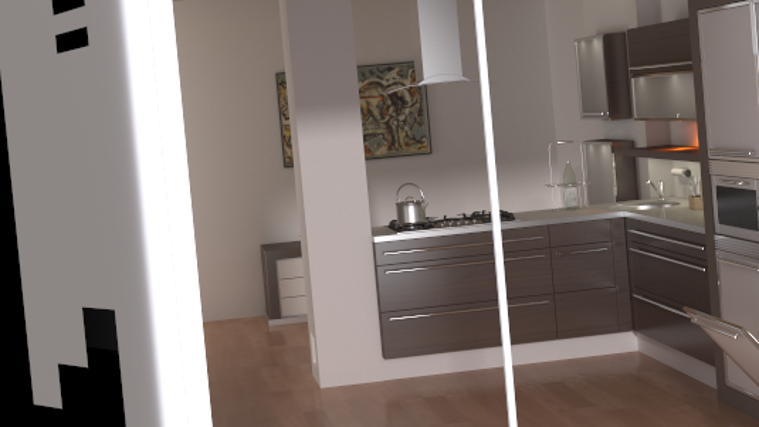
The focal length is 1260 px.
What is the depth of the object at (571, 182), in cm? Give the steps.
Edges: (569, 162), (571, 208)
True span ≈ 30.2 cm
Apparent span = sqrt((571 - 569)^2 + (208 - 162)^2) = 46 px
Depth = focal length * true span / apparent span = 1260 * 30.2 / 46 = 827.2 cm
